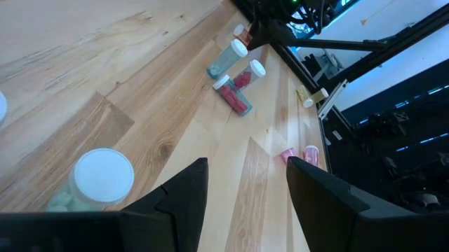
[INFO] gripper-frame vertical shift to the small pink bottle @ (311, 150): down by 13 cm
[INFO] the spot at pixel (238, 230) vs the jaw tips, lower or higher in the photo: lower
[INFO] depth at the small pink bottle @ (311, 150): 43 cm
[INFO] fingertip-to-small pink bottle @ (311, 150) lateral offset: right by 15 cm
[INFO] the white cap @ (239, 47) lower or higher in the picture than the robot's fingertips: higher
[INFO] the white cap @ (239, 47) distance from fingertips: 24 cm
